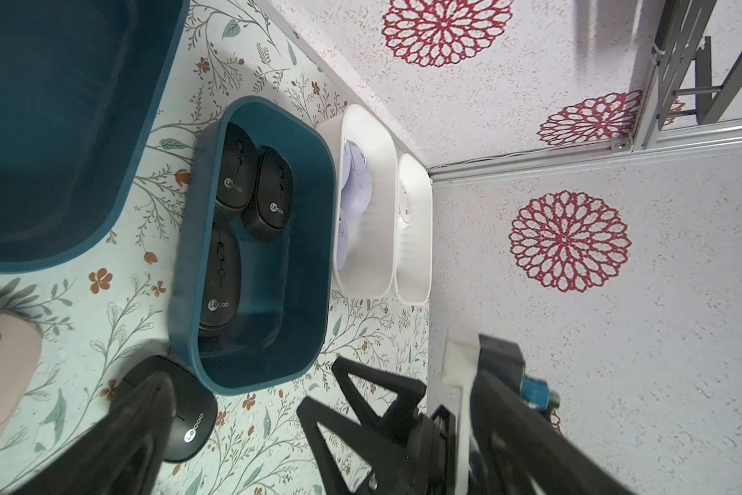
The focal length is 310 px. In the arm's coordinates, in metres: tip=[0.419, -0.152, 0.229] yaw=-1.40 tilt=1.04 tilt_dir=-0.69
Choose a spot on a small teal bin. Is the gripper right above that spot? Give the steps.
Small teal bin: pixel (268, 347)
Where the gripper would land: (88, 310)
Error right in the picture ≈ 0.170 m
Error up in the picture ≈ -0.060 m
Picture right, in the arm's axes = (cos(yaw), sin(yaw)) = (cos(-1.40), sin(-1.40)) = (0.170, -0.985)
Picture up, in the arm's axes = (-sin(yaw), cos(yaw)) = (0.985, 0.170)
Move = error right × picture right + error up × picture up = 0.170 × (0.170, -0.985) + (-0.060) × (0.985, 0.170) = (-0.030, -0.178) m
Goal = tip + move = (0.419, -0.152) + (-0.030, -0.178) = (0.389, -0.330) m
Length of the move = √((-0.030)² + (-0.178)²) = 0.181 m
Lined up (within 0.02 m)? 0.181 ≥ 0.02, so no
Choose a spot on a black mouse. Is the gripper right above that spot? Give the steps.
Black mouse: pixel (221, 296)
Where the gripper would land: (88, 310)
Error right in the picture ≈ 0.090 m
Error up in the picture ≈ 0.003 m
Picture right, in the arm's axes = (cos(yaw), sin(yaw)) = (cos(-1.40), sin(-1.40)) = (0.170, -0.985)
Picture up, in the arm's axes = (-sin(yaw), cos(yaw)) = (0.985, 0.170)
Move = error right × picture right + error up × picture up = 0.090 × (0.170, -0.985) + 0.003 × (0.985, 0.170) = (0.018, -0.088) m
Goal = tip + move = (0.419, -0.152) + (0.018, -0.088) = (0.437, -0.240) m
Length of the move = √(0.018² + (-0.088)²) = 0.090 m
Lined up (within 0.02 m)? 0.090 ≥ 0.02, so no
